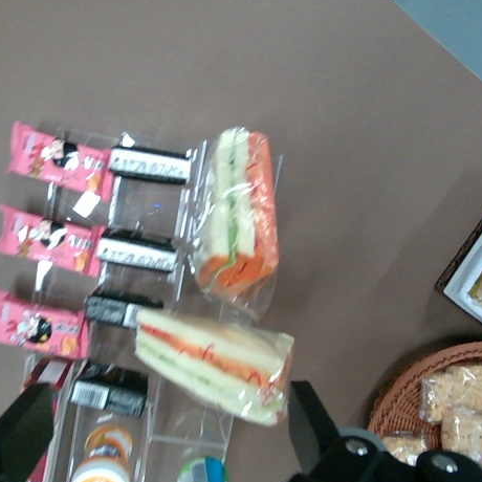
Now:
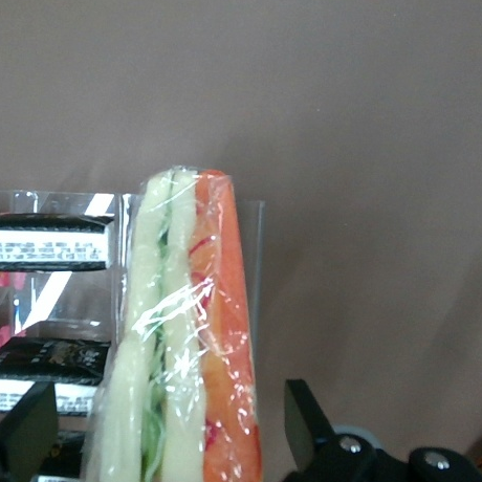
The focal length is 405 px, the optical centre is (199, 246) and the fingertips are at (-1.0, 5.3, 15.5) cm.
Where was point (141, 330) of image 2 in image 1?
[225, 197]
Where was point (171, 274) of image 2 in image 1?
[238, 176]
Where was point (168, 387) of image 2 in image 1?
[239, 219]
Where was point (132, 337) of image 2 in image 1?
[221, 201]
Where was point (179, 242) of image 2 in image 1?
[241, 163]
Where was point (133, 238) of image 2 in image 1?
[213, 162]
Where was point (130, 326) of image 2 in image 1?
[219, 196]
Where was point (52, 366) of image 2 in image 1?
[143, 239]
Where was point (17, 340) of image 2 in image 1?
[114, 227]
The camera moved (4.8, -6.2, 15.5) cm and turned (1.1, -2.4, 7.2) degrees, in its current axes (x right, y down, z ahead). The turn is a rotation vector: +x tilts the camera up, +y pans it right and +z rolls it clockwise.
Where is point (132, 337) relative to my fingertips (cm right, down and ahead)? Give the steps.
Same point in image 1: (221, 201)
Lens distortion: small
Corrected for the turn = (221, 201) rotated by (-1.1, 2.4, -7.2) degrees = (233, 205)
Disparity in y = 205 − 337 = -132 px
Pixels from centre = 205 − 246 = -41 px
Depth = (focal length × move down − pixels from centre × move ahead) / disparity = (405 × (-6.2) − (-41) × 15.5) / (-132) = (-2511 − (-635.5)) / (-132) = -1875.5 / (-132) = 14.2 cm
Right of the camera = (x − centre x) × depth / focal length = (132 − 199) × 14.2 / 405 = -2.3 cm
Down from the camera = (y − centre y) × depth / focal length = (337 − 246) × 14.2 / 405 = 3.2 cm
From the fingertips = (right, down, depth) − fingertips = (-2.3, 3.2, 14.2) − (-1.0, 5.3, 15.5) = (-1.3, -2.1, -1.3) cm
Would closing now pinch that exact spot? no
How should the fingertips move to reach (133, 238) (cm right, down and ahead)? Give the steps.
Same point in image 1: (213, 162)
Lens distortion: small
Corrected for the turn = (213, 162) rotated by (-1.1, 2.4, -7.2) degrees = (220, 168)
Disparity in x = 220 − 133 = 87 px
Pixels from centre = 220 − 199 = 21 px
Depth = (focal length × move right − pixels from centre × move ahead) / disparity = (405 × 4.8 − 21 × 15.5) / 87 = (1944 − 325.5) / 87 = 1618.5 / 87 = 18.6 cm
Right of the camera = (x − centre x) × depth / focal length = (133 − 199) × 18.6 / 405 = -3.0 cm
Down from the camera = (y − centre y) × depth / focal length = (238 − 246) × 18.6 / 405 = -0.4 cm
From the fingertips = (right, down, depth) − fingertips = (-3.0, -0.4, 18.6) − (-1.0, 5.3, 15.5) = (-2.0, -5.7, 3.1) cm
Would closing now pinch that exact spot? no
